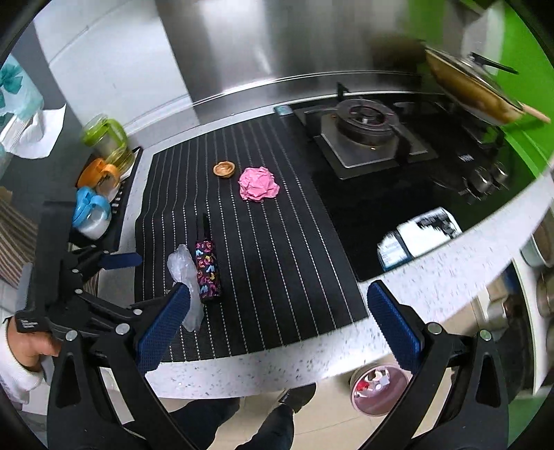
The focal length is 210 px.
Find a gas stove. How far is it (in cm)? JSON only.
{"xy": [367, 127], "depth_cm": 30.2}
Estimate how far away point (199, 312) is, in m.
0.205
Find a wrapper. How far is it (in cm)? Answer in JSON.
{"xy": [184, 269], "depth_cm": 21.6}
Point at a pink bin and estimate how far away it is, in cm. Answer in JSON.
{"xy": [377, 388], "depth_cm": 58.6}
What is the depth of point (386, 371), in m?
0.606
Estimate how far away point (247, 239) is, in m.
0.276
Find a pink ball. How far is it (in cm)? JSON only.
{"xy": [259, 183], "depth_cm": 27.9}
